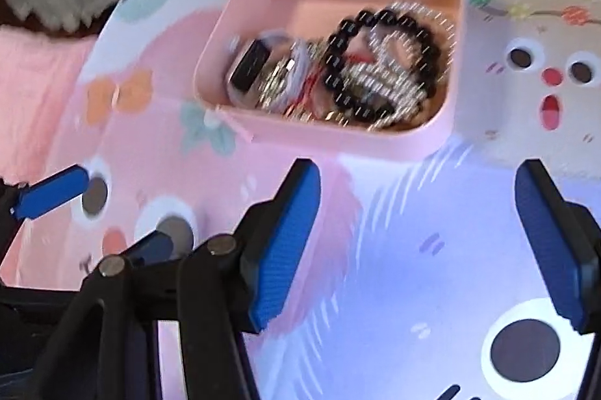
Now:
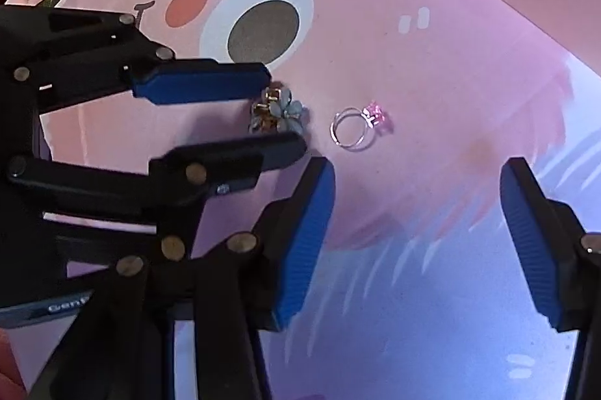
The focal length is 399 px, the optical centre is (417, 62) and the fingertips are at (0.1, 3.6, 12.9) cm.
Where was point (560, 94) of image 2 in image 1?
[346, 181]
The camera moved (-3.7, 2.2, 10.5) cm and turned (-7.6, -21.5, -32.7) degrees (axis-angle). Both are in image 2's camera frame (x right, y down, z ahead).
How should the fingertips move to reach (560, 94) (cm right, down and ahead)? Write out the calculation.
Match in image 1: (346, 181)
Lens distortion: too large to triangulate
Estimated depth ≈ 15.1 cm
Right of the camera ≈ 5.7 cm
Down from the camera ≈ 1.3 cm
From the fingertips = (right, down, depth) - fingertips = (5.7, 1.3, 15.1) - (0.1, 3.6, 12.9) = (5.6, -2.3, 2.2) cm
Would closing now pinch that exact spot? no
